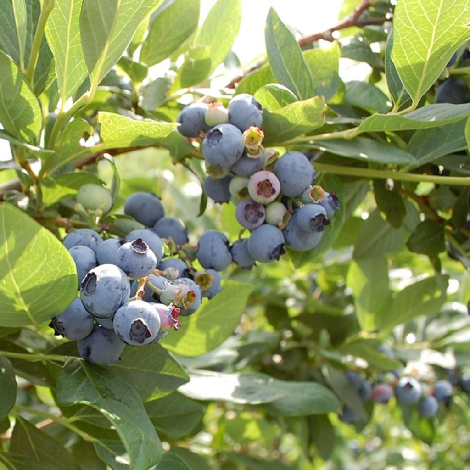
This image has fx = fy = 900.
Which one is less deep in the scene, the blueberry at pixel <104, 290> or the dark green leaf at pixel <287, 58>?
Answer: blueberry
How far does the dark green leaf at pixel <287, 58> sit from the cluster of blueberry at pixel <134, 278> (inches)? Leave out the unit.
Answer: 4.1
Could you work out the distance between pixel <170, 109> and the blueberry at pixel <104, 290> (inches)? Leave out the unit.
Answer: 5.5
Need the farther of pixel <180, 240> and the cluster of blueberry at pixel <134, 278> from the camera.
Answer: pixel <180, 240>
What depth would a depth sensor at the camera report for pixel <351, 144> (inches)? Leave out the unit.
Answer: 12.7
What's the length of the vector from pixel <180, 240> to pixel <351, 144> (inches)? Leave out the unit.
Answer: 2.8
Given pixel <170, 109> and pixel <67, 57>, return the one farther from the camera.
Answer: pixel <170, 109>
